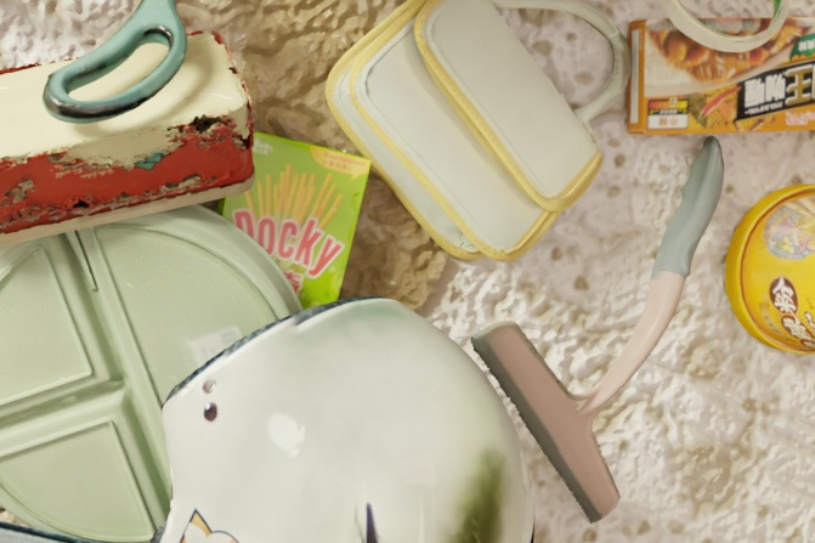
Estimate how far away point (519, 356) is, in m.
0.690
